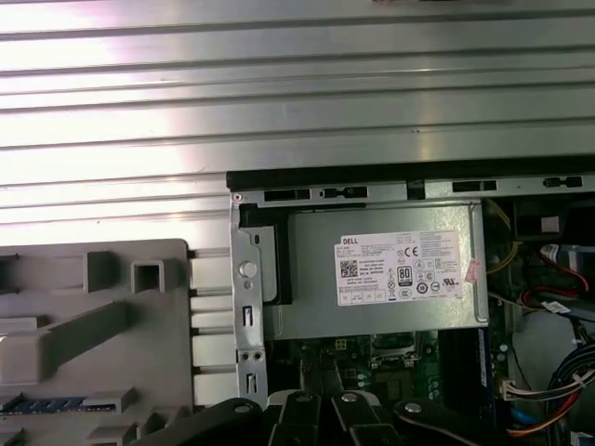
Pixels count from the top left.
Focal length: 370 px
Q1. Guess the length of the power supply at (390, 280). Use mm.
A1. ~112 mm.

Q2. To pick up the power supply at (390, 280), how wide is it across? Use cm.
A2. ~7.7 cm.

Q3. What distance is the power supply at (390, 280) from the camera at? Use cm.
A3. ~22.4 cm.

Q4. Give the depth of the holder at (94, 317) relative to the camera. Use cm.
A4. ~30.9 cm.

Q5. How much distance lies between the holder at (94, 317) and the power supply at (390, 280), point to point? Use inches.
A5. ~9.8 in.

